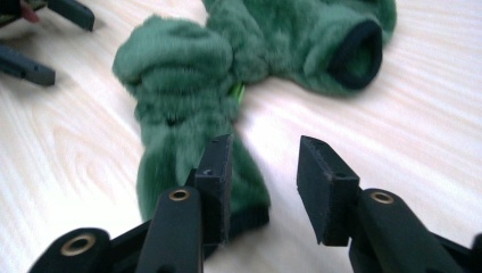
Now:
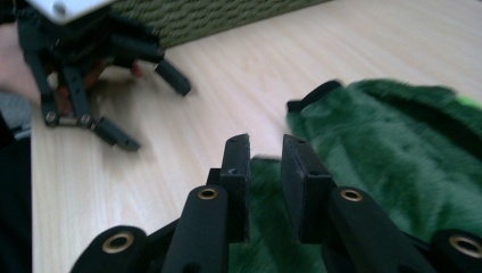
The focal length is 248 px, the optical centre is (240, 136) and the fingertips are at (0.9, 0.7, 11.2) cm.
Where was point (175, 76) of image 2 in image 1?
[73, 6]
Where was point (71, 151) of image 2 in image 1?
out of view
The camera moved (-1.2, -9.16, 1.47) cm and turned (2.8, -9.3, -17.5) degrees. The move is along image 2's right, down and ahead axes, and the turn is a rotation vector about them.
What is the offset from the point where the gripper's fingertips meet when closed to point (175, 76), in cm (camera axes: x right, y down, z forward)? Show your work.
Same point in image 1: (73, 6)
Lens distortion: small
With the camera's turn undone = (73, 6) rotated by (-2.8, 9.3, 17.5) degrees = (168, -4)
Shift in y = -4 − 76 = -80 px
Pixels from centre = -4 − 136 = -140 px
Depth = (focal length × move down − pixels from centre × move ahead) / shift = (248 × (-9.16) − (-140) × 1.47) / (-80) = (-2271.68 − (-205.8)) / (-80) = -2065.88 / (-80) = 25.8 cm
Right of the camera = (x − centre x) × depth / focal length = (175 − 240) × 25.8 / 248 = -6.8 cm
Down from the camera = (y − centre y) × depth / focal length = (76 − 136) × 25.8 / 248 = -6.2 cm
Offset = (right, down, depth) − fingertips = (-6.8, -6.2, 25.8) − (0.9, 0.7, 11.2) = (-7.7, -6.9, 14.6) cm
Is that point where the fingertips would close? no
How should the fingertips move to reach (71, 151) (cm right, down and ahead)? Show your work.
Same point in image 1: out of view, so can't triangulate
Estimated depth ≈ 23.8 cm
Right of the camera ≈ -16.4 cm
Down from the camera ≈ 1.5 cm
Offset = (right, down, depth) − fingertips = (-16.4, 1.5, 23.8) − (0.9, 0.7, 11.2) = (-17.3, 0.8, 12.6) cm
Is that point where the fingertips would close? no
